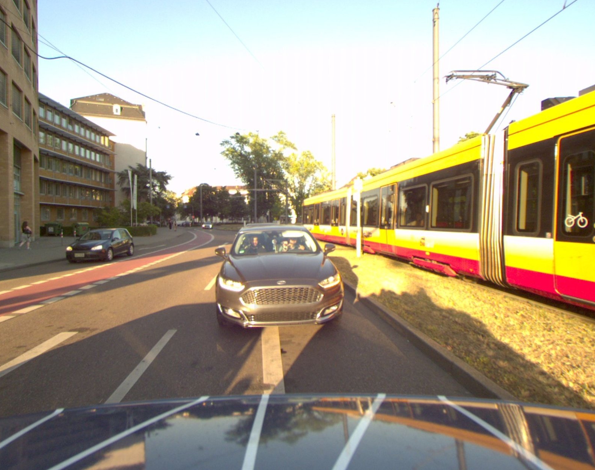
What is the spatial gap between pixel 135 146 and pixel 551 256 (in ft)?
217

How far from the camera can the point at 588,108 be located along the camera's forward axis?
5027mm

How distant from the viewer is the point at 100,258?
13676 millimetres

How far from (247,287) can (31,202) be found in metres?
27.1

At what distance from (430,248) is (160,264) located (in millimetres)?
10136

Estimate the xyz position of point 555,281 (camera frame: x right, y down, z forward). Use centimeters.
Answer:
(383, 68, 558)

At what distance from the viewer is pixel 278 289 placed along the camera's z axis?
4.43m

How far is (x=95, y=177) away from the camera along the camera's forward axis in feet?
166

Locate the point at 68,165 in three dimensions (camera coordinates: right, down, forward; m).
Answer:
(-30.99, -9.35, 43.10)

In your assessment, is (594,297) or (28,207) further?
(28,207)

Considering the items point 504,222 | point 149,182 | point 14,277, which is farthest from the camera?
point 149,182

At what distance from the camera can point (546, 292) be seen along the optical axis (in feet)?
18.9

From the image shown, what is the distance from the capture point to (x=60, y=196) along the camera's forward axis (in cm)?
4155

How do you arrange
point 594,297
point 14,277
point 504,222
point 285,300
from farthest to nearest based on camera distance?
point 14,277 → point 504,222 → point 594,297 → point 285,300

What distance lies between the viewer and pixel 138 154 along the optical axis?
60310 millimetres

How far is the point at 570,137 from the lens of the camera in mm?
5277

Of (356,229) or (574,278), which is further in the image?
(356,229)

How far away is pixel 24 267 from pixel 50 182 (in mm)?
34321

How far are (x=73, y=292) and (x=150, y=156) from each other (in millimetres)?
61020

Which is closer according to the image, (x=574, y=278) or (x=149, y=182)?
(x=574, y=278)

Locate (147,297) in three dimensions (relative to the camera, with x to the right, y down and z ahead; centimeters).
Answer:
(-345, 142, 755)

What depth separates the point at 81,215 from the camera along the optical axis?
46590 mm

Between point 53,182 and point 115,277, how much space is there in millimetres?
39408
